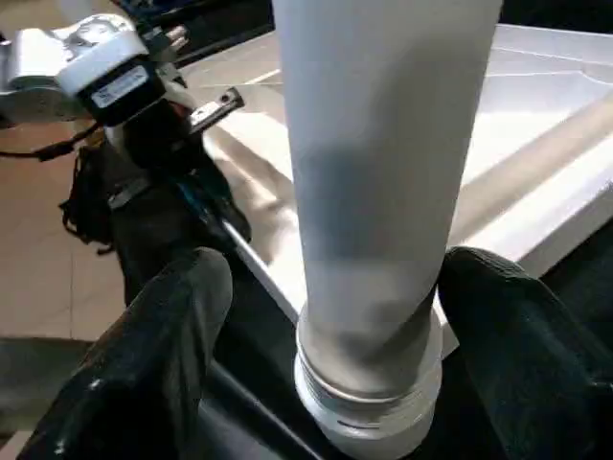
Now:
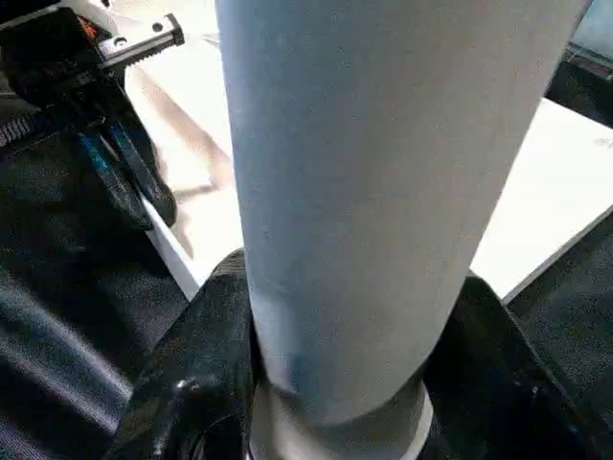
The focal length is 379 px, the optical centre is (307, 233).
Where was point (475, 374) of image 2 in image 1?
on the gripper
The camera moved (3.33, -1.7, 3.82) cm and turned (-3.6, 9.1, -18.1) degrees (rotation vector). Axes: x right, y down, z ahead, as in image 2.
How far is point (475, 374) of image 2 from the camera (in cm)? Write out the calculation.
Match in image 1: it moves with the camera, so can't triangulate
Depth by eye ~ 6.8 cm
